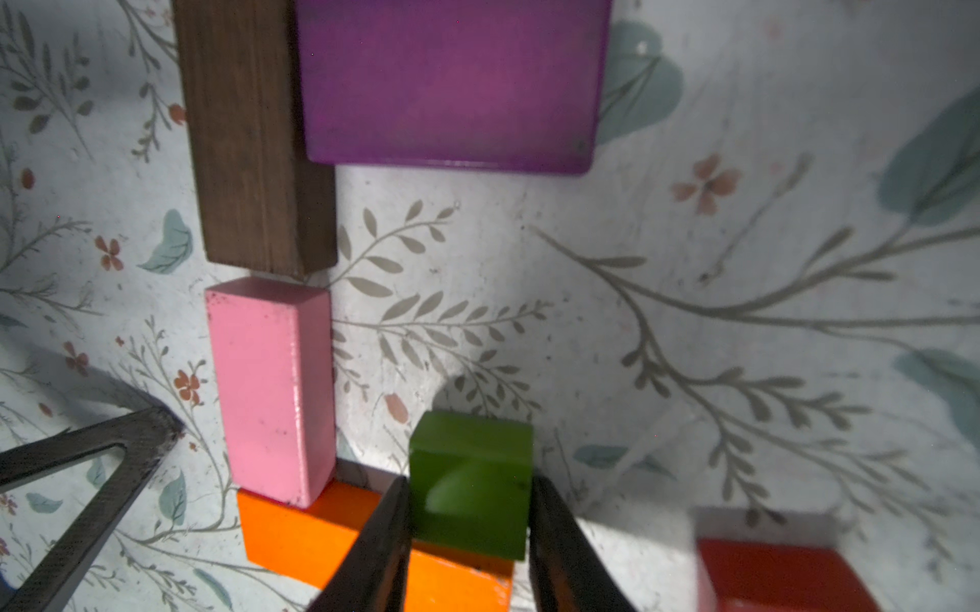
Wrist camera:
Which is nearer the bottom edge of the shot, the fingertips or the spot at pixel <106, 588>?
The spot at pixel <106, 588> is nearer the bottom of the shot than the fingertips.
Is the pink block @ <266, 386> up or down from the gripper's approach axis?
In gripper coordinates, pointing straight at the pink block @ <266, 386> requires the gripper to move up.
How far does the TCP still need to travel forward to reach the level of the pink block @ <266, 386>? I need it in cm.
1.1 cm.
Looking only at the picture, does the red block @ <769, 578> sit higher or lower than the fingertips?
The red block @ <769, 578> is lower in the picture.
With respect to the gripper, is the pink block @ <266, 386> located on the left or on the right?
Confirmed: left.
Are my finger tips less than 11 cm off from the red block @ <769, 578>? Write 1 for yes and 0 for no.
1
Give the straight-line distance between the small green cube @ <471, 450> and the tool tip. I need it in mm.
About 21 mm from the small green cube @ <471, 450>.
